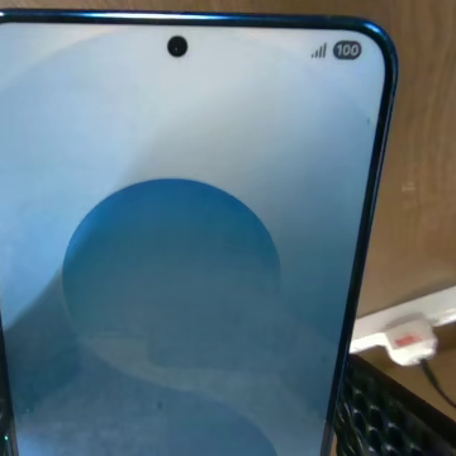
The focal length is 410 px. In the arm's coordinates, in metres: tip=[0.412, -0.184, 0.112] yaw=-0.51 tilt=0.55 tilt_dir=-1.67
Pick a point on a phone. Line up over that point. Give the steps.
Phone: at (176, 132)
Where the gripper would land: (175, 374)
Offset right in the picture ≈ 0.007 m
Offset up in the picture ≈ 0.047 m
Picture right, in the arm's axes = (cos(yaw), sin(yaw)) = (cos(-0.51), sin(-0.51)) = (0.873, -0.488)
Picture up, in the arm's axes = (-sin(yaw), cos(yaw)) = (0.488, 0.873)
Move = offset right · picture right + offset up · picture up = 0.007 · (0.873, -0.488) + 0.047 · (0.488, 0.873) = (0.029, 0.038) m
New position = tip + move = (0.412, -0.184) + (0.029, 0.038) = (0.441, -0.146) m
Length of the move = √(0.029² + 0.038²) = 0.048 m
Lined up already (within 0.02 m)? 0.048 ≥ 0.02, so no
